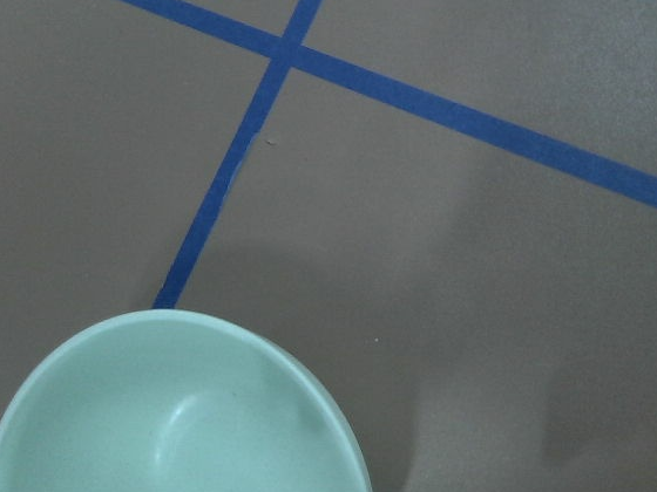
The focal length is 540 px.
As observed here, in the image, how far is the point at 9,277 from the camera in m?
0.260

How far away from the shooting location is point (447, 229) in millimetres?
205

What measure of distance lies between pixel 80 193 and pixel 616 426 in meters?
0.241

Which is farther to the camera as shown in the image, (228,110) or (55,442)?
(228,110)

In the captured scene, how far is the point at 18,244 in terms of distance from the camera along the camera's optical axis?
0.261 metres

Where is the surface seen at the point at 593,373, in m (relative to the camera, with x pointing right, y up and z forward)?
(0.092, -0.044, 0.187)

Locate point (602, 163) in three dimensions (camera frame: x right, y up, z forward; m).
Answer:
(0.098, 0.030, 0.192)

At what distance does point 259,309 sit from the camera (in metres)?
0.223

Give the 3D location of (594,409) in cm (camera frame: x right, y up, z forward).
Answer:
(9.2, -5.6, 18.6)

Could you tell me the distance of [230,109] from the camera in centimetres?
23.6

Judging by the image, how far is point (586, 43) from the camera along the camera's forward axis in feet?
0.647

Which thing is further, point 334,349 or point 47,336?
point 47,336

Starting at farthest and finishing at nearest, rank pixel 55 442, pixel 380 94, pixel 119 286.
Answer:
pixel 119 286 → pixel 380 94 → pixel 55 442

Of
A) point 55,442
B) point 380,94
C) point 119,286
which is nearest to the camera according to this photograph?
point 55,442

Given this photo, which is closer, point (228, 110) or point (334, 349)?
point (334, 349)

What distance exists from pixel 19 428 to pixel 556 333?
188 millimetres

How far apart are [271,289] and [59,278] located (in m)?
0.106

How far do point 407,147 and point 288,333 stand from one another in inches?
3.48

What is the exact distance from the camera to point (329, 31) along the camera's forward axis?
0.742 feet

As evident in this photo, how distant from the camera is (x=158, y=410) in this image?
20.6 cm

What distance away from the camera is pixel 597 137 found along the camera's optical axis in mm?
193

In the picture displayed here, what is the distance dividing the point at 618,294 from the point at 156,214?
0.188m

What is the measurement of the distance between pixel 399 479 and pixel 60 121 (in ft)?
0.728
